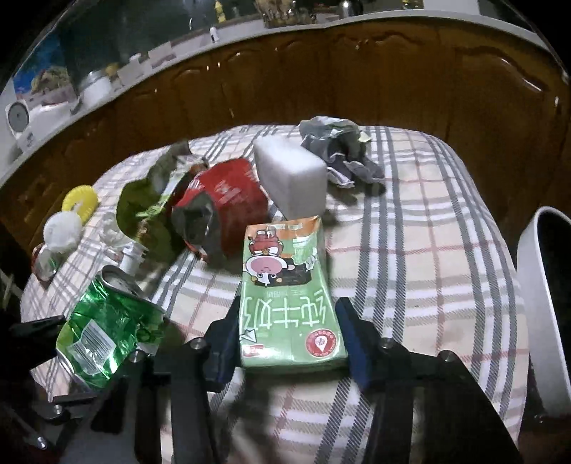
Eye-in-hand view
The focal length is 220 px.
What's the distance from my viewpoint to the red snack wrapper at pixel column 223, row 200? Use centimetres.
12.4 centimetres
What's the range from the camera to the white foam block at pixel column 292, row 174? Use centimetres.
13.0 centimetres
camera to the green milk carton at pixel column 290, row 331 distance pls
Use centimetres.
9.0 centimetres
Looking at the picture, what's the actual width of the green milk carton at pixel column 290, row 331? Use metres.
0.041 metres
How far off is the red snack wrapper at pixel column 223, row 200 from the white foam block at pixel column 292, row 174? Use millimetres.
44 millimetres
